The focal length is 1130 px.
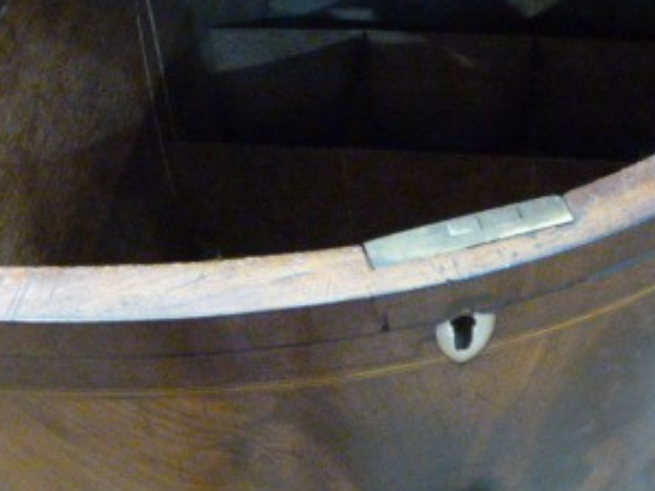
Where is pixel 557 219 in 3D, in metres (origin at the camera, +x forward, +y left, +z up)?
(0.34, -0.07, 0.01)

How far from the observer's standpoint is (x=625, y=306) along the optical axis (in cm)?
38

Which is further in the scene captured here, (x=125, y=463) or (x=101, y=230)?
(x=101, y=230)

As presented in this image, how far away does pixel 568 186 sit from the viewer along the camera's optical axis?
81 centimetres

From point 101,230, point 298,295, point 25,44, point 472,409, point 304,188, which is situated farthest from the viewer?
point 304,188

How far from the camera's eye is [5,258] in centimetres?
57

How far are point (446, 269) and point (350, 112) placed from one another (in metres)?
0.58

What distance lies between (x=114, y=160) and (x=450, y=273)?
457 millimetres

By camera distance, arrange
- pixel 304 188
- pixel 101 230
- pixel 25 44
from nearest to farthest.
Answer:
1. pixel 25 44
2. pixel 101 230
3. pixel 304 188

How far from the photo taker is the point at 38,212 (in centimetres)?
62

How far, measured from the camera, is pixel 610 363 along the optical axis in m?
0.40

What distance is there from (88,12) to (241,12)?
0.24m

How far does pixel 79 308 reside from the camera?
1.12ft

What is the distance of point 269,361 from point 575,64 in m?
0.55

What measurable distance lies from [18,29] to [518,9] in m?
0.46

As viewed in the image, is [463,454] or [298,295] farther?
[463,454]

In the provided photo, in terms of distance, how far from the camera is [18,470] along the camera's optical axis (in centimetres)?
41

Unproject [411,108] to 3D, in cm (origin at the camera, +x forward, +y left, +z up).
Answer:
(89, -7, 11)

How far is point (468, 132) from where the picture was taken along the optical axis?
2.94ft

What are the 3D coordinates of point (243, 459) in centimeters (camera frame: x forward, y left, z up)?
(40, 3, -7)

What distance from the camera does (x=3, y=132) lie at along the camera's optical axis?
555 mm

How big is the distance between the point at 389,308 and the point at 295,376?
0.04m

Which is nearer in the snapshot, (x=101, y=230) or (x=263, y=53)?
(x=101, y=230)
